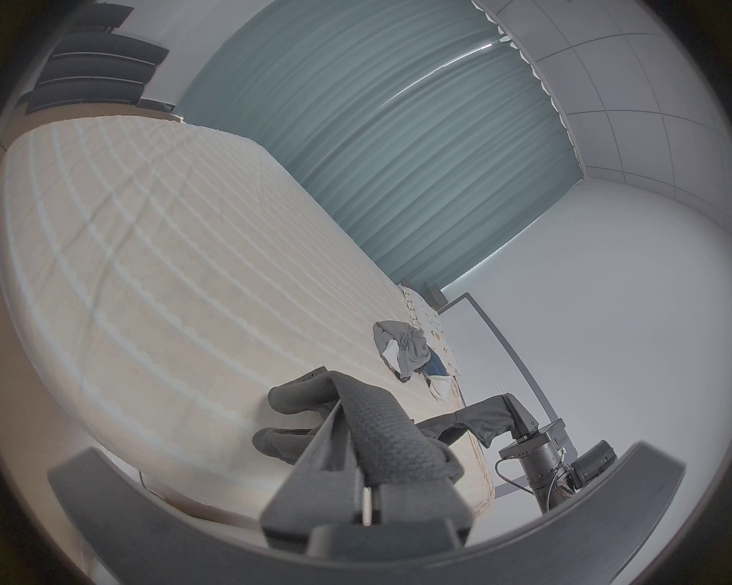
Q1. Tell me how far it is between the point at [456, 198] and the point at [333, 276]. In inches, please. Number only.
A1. 56.3

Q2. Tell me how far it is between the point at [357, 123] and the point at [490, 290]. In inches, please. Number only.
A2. 68.9

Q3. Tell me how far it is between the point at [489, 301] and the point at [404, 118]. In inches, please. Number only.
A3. 63.9

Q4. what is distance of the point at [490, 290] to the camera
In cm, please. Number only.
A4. 151.9

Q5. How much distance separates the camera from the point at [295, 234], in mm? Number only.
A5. 713

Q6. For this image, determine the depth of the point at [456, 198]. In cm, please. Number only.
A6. 154.6

